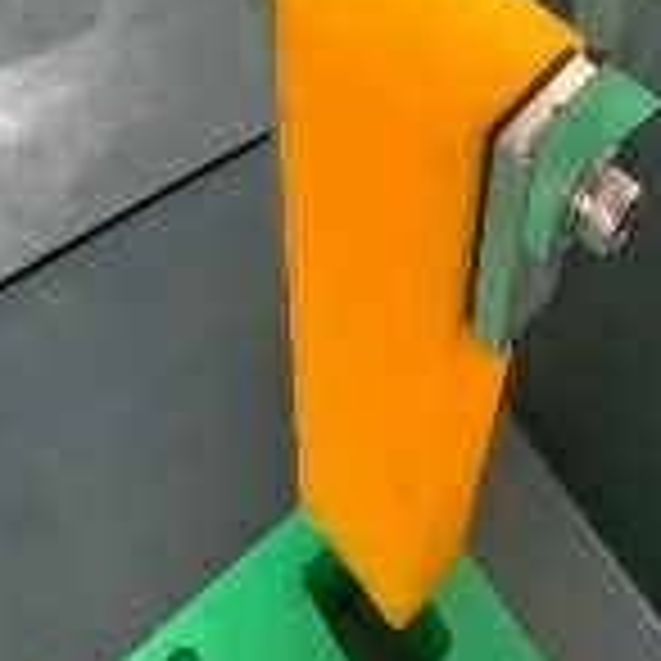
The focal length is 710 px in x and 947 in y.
Where along the depth axis is the point at 88,346, counting from the camera? No need to be exact. Don't use digits.

Fifteen inches

Need the farther of the point at 319,287 and the point at 15,450 from the camera.

The point at 15,450

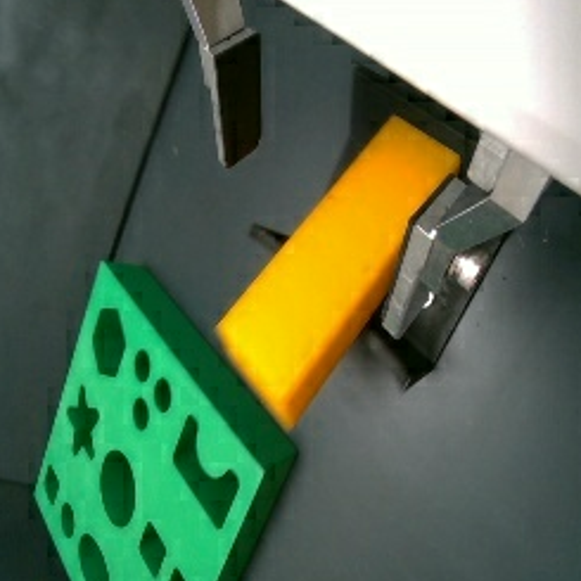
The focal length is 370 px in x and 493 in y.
Where along the depth axis is the point at 164,15, counting from the camera? No need to be exact. Don't use digits.

Fourteen inches

Need the farther of the point at 496,157 and the point at 330,285 from the camera.

The point at 330,285

